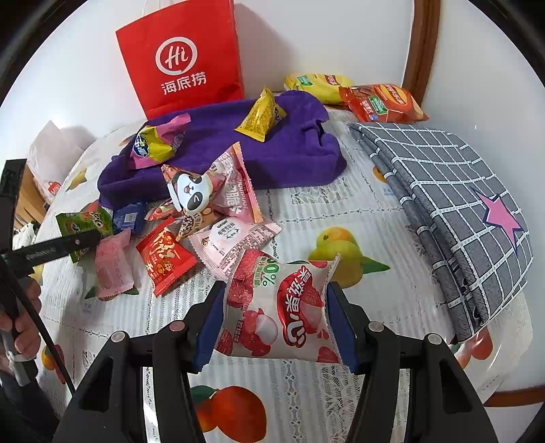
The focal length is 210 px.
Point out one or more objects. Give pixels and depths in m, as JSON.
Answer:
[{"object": "grey checked cloth", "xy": [453, 208], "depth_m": 0.173}, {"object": "tabletop", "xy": [340, 218], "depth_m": 0.208}, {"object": "red square packet", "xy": [166, 256], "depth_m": 0.169}, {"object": "lychee jelly pouch", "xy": [281, 308], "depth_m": 0.097}, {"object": "panda-faced pouch", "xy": [192, 198], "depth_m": 0.159}, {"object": "pale pink packet", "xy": [110, 269], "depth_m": 0.163}]

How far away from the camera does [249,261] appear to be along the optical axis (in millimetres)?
117

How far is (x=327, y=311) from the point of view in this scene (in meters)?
0.096

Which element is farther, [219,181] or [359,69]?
[359,69]

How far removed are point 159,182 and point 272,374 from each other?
0.748 ft

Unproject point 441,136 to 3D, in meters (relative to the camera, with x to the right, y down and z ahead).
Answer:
(0.312, -0.182, 0.273)

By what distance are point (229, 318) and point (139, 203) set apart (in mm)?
208

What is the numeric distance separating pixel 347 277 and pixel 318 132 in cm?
18.5

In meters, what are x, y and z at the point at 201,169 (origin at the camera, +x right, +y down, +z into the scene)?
(-0.083, -0.068, 0.212)

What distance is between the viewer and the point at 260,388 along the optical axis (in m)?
0.123

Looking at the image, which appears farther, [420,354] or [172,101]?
[172,101]

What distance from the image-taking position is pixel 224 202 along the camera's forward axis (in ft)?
0.587

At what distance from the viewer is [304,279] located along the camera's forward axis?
106mm

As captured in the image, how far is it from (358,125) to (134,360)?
1.152 feet

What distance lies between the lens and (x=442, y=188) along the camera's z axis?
0.634ft

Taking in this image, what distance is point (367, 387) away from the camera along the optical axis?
0.046 m

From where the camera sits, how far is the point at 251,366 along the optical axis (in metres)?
0.133

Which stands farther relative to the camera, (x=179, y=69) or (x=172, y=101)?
(x=172, y=101)
